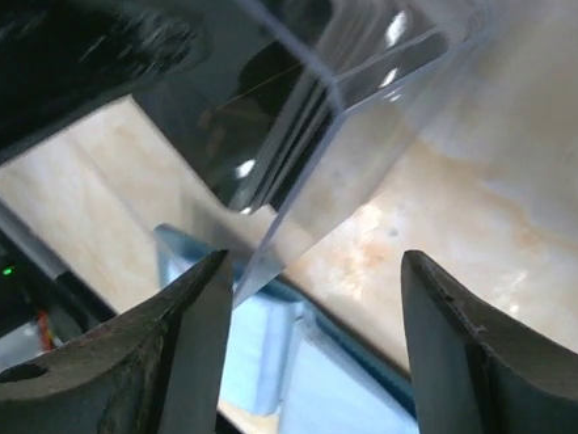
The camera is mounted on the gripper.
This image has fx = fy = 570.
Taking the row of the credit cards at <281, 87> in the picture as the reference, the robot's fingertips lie below it.
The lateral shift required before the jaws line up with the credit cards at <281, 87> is 1 centimetre to the left.
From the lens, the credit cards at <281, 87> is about 14 centimetres away.
